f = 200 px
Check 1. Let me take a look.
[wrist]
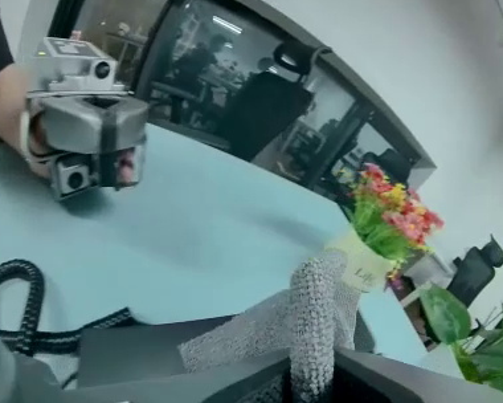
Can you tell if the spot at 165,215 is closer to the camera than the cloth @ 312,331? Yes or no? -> No
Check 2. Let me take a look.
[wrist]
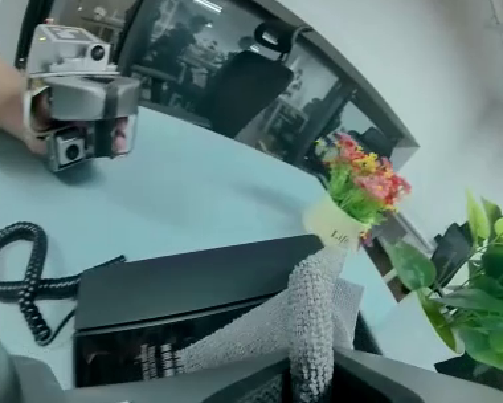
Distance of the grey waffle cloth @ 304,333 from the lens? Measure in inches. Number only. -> 2.8
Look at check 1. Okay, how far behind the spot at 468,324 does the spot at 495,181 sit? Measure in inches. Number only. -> 54.8
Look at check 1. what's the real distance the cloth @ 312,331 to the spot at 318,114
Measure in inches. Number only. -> 82.7
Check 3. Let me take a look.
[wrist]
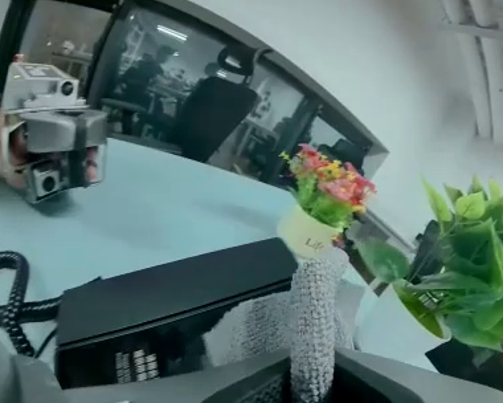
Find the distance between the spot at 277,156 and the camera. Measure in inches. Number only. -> 88.8
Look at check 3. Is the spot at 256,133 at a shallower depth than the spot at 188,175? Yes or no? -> No
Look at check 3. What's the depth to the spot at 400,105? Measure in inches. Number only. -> 78.9
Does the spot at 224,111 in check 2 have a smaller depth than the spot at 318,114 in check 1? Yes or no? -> Yes
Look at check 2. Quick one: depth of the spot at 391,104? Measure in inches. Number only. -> 67.9
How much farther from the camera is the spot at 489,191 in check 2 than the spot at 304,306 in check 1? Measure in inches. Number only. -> 57.8
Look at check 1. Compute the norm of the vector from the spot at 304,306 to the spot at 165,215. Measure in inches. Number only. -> 10.2
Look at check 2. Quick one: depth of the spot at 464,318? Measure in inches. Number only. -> 4.9
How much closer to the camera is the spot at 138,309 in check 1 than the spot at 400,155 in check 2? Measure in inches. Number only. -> 79.2
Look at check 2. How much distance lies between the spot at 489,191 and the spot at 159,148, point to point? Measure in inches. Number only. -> 137.7
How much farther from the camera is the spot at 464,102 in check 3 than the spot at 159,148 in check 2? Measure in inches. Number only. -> 61.7
